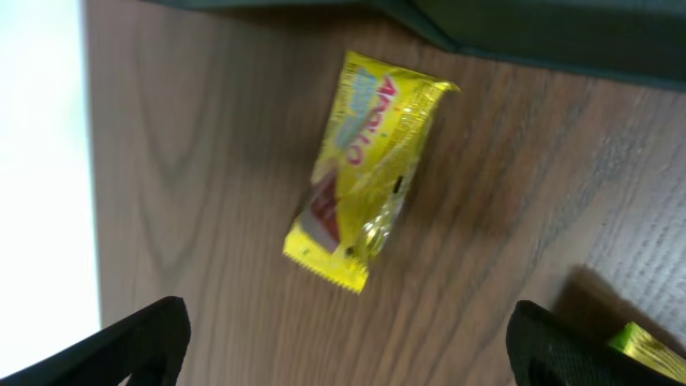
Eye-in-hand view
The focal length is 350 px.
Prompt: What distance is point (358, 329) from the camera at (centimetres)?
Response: 20.3 centimetres.

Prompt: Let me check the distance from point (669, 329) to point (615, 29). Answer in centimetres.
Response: 12.7 centimetres.

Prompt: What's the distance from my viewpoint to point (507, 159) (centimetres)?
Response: 14.9 centimetres.

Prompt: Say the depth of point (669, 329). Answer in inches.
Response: 5.3 inches.

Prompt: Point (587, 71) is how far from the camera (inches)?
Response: 5.1 inches.

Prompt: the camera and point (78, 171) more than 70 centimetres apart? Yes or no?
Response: No.

